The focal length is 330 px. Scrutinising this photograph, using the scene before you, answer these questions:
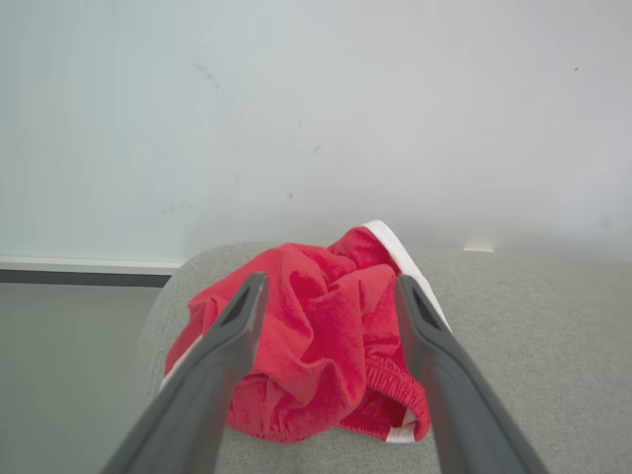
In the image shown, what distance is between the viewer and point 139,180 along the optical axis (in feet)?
1.654

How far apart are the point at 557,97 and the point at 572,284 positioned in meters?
0.284

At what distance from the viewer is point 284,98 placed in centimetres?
43.5

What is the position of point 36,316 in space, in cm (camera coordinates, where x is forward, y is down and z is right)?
(60.0, 14.7, -51.9)

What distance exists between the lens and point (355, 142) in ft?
1.563

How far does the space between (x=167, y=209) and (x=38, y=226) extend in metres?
0.223

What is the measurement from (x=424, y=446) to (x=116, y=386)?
53.2 centimetres

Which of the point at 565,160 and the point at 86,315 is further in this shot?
the point at 86,315

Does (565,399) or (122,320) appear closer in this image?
(565,399)

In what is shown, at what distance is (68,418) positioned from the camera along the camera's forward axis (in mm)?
480

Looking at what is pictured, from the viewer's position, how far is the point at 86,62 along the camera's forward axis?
0.403m

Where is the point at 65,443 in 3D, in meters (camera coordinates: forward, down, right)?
(0.454, 0.302, -0.369)

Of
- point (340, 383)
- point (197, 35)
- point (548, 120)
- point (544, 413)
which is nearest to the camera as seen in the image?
point (340, 383)

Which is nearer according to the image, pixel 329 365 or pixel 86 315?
pixel 329 365

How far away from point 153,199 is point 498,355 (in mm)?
516

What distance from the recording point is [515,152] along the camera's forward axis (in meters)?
0.488

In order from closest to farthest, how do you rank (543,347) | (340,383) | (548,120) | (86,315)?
1. (340,383)
2. (543,347)
3. (548,120)
4. (86,315)

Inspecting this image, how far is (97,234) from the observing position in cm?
56.6

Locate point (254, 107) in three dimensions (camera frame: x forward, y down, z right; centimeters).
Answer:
(44.2, -17.0, -8.1)

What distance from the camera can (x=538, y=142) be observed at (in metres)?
0.478

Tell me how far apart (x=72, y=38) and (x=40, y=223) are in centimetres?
31.6

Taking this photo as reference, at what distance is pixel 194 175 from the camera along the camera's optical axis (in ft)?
1.649

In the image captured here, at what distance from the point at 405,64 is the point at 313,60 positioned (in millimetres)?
115
